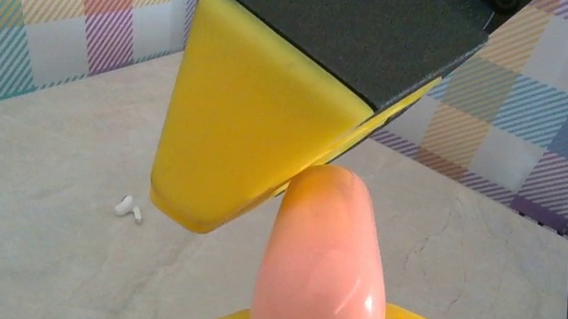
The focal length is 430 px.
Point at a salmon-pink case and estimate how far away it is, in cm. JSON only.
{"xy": [316, 290], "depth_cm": 6.1}
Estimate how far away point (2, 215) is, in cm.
40.0
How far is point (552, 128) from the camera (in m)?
0.635
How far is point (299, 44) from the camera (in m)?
0.068
